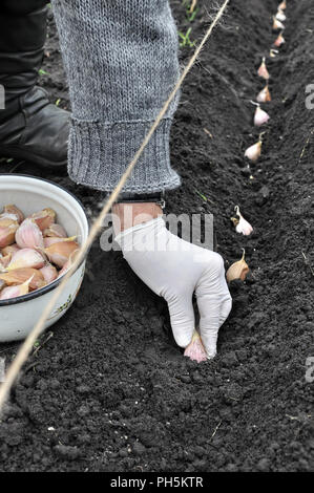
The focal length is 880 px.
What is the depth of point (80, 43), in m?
0.840
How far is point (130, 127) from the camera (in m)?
0.882
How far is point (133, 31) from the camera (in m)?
0.846
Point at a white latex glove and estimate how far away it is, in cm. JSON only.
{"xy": [180, 279], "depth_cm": 95.5}
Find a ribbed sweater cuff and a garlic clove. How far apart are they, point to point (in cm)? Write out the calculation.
Ribbed sweater cuff: pixel (117, 154), depth ≈ 89.5 cm
Garlic clove: pixel (26, 259), depth ≈ 94.7 cm
Gap across the image ≈ 14.6 cm
Depth gap = 94.7 - 89.5 = 5.2 cm
Straight-line distance = √(gap across the image² + depth gap²) = √(14.6² + 5.2²) = 15.5 cm
